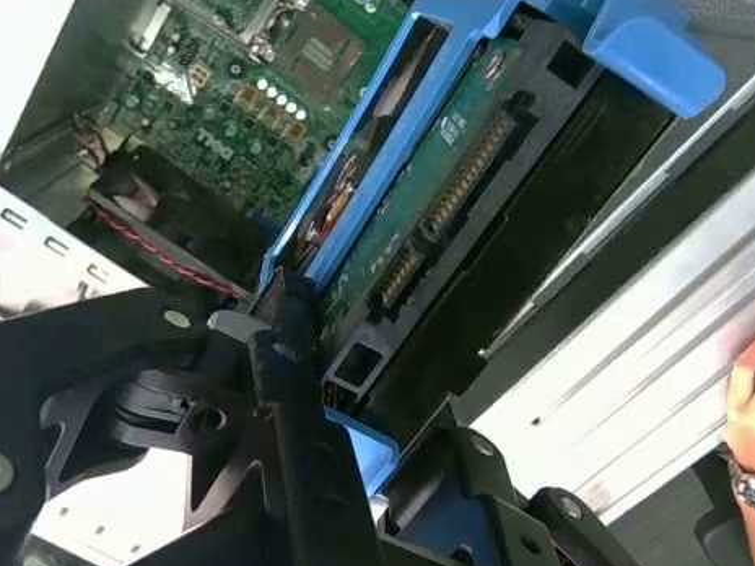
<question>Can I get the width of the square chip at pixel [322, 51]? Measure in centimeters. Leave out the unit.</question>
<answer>4.0</answer>
